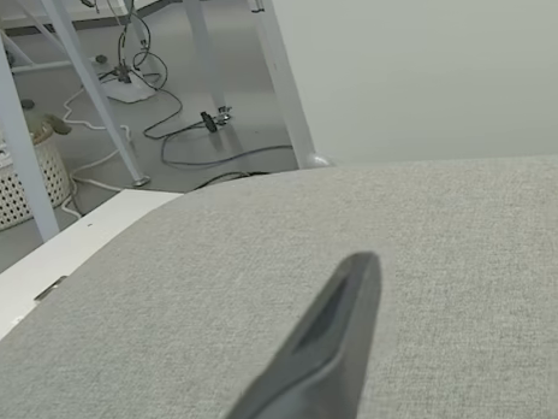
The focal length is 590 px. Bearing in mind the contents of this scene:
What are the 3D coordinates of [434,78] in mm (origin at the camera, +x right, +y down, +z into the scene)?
(170, -149, 645)

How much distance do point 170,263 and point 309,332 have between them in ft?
1.095

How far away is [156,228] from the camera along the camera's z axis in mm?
482

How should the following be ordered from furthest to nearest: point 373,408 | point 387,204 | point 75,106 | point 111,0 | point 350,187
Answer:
point 111,0 → point 75,106 → point 350,187 → point 387,204 → point 373,408

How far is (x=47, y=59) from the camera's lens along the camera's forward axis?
9.106ft

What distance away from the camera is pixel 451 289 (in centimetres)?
29.0

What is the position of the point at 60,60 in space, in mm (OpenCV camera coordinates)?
(-830, -592, 2722)

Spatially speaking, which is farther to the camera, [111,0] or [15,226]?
[111,0]

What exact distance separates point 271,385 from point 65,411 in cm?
26.9

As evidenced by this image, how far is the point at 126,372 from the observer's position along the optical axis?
327 mm

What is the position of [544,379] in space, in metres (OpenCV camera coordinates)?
(0.106, 0.071, 0.222)

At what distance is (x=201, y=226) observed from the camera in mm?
452

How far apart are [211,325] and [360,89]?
1.421 feet

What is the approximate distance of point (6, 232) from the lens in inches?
60.68

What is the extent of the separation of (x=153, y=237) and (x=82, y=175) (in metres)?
1.227

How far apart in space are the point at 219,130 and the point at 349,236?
134.2 centimetres

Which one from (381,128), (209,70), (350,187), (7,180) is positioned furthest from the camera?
(209,70)

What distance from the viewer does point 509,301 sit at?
0.267 m

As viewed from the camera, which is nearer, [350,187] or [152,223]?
[350,187]

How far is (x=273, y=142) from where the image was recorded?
4.960ft

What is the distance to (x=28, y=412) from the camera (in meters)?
0.330

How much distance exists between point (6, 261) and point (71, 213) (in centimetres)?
15.4

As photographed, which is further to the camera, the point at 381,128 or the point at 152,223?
the point at 381,128
